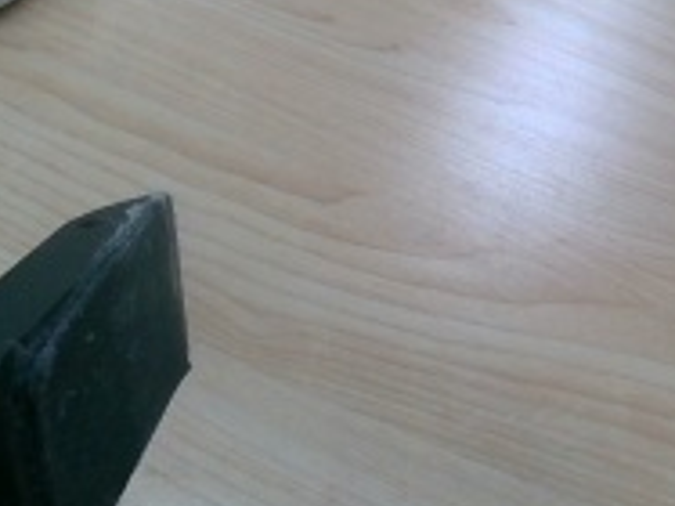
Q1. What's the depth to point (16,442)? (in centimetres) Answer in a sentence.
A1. That's 6.8 cm.

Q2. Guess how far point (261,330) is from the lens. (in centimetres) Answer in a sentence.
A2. It's 24.4 cm away.

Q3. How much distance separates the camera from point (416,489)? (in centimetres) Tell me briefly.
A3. Around 22.0 cm.

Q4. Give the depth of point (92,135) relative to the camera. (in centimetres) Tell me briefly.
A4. Estimated at 28.5 cm.

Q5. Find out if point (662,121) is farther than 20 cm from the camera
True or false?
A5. true

